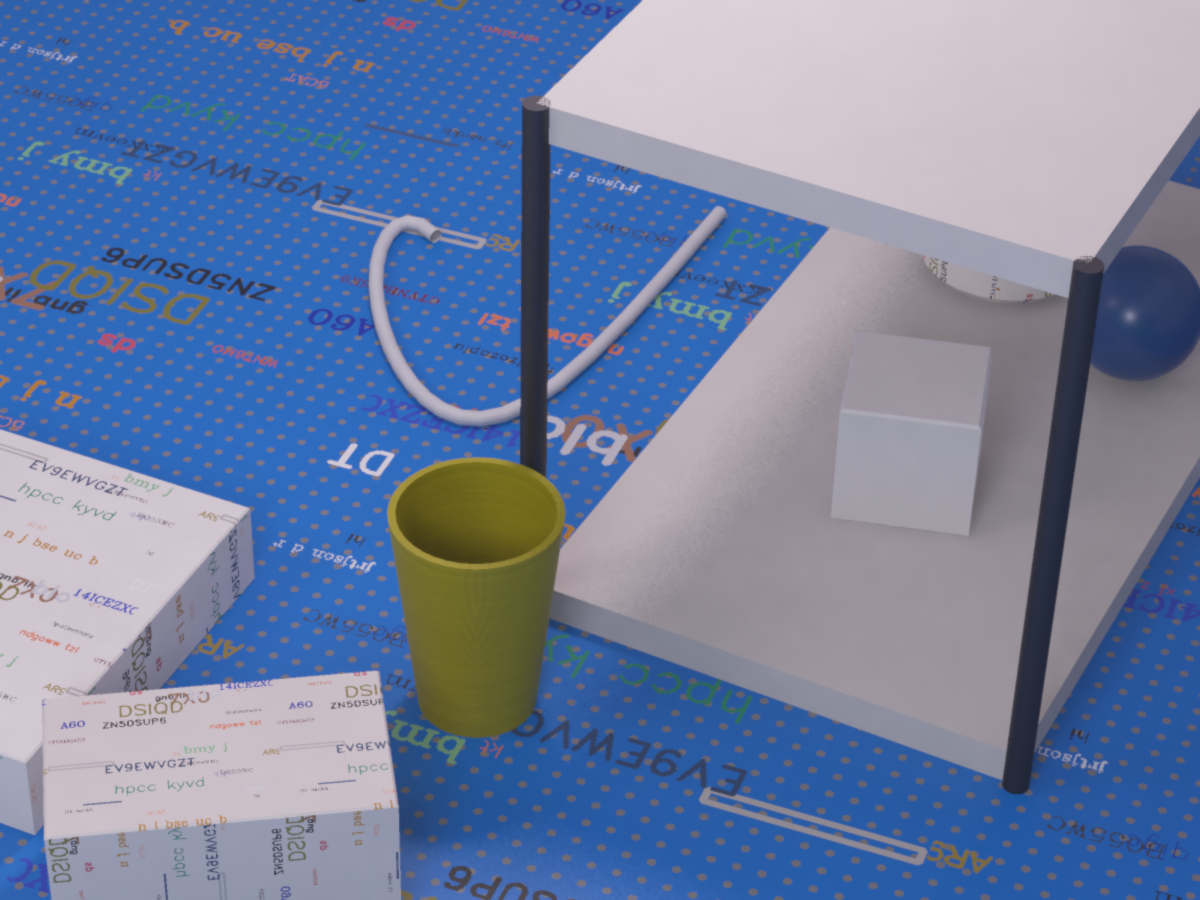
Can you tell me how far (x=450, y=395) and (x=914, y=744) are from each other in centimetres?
29.1

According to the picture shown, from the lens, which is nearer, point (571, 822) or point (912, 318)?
point (571, 822)

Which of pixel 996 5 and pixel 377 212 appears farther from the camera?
pixel 377 212

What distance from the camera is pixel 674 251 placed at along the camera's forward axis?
1.48m

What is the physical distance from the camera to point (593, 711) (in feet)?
4.01

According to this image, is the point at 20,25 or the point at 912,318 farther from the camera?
the point at 20,25

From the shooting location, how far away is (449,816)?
117.5 centimetres

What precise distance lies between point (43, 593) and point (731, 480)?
0.960ft

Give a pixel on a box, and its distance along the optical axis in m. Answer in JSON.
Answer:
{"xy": [222, 793], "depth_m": 1.083}

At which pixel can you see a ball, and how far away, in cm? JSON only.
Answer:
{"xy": [1145, 315], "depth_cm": 133.6}

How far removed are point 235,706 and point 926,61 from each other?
0.34m

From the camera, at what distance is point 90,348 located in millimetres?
1406

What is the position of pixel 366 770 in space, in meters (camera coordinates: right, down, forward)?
(-0.082, 0.112, 1.094)

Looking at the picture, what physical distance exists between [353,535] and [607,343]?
0.17 m

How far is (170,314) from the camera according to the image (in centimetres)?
142.8

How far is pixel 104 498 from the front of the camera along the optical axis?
1260mm

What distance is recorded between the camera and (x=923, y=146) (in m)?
1.10

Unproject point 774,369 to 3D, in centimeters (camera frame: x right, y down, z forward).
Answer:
(7.7, -3.5, 137.8)

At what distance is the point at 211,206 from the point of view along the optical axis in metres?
1.50
